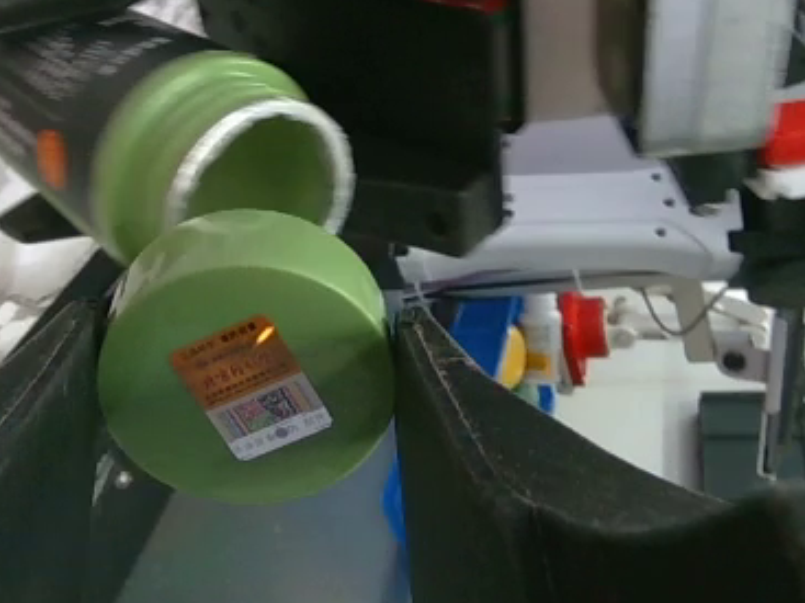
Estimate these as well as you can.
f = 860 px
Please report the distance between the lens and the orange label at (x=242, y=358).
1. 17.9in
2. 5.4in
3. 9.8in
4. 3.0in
2.
